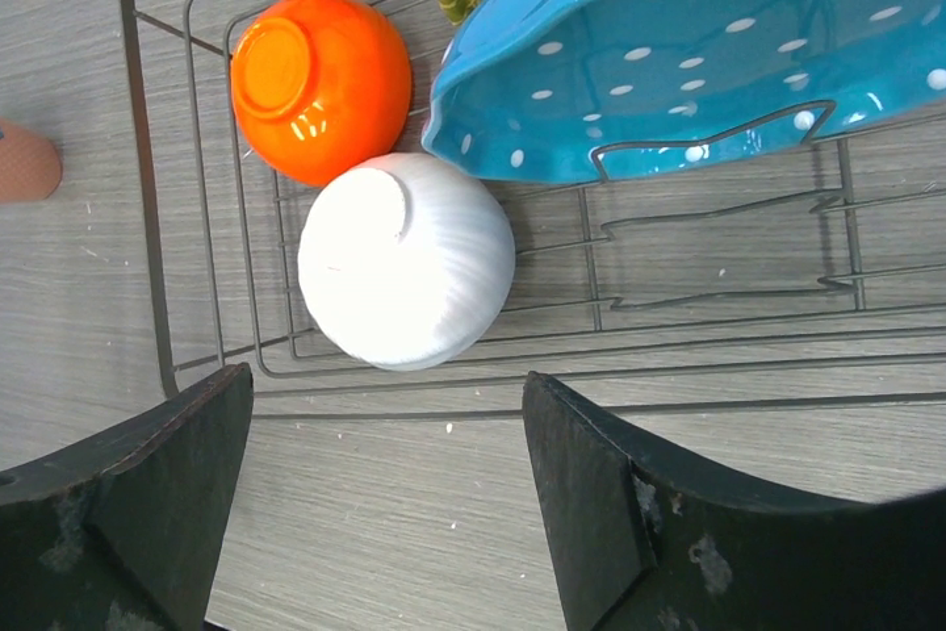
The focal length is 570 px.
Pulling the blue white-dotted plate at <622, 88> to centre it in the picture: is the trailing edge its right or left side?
right
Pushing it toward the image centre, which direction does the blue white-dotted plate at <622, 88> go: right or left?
left
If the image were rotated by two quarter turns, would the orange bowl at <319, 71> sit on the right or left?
right
